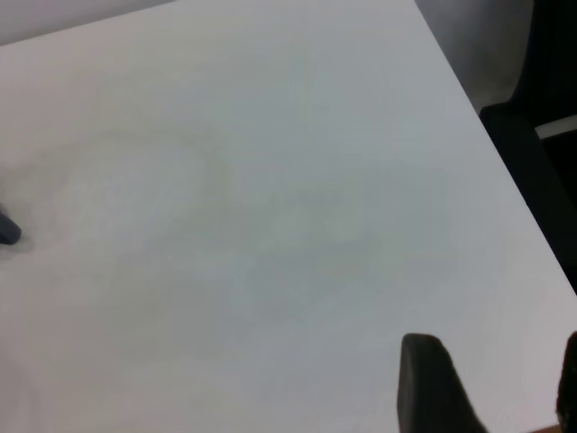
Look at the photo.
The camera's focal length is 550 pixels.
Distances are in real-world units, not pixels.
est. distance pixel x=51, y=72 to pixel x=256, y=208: 31.9 cm
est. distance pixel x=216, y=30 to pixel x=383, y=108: 23.4 cm
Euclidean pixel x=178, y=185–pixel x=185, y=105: 10.6 cm
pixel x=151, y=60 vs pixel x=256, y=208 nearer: pixel x=256, y=208
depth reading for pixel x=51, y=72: 66.0 cm
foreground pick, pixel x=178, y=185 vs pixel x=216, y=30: pixel x=178, y=185
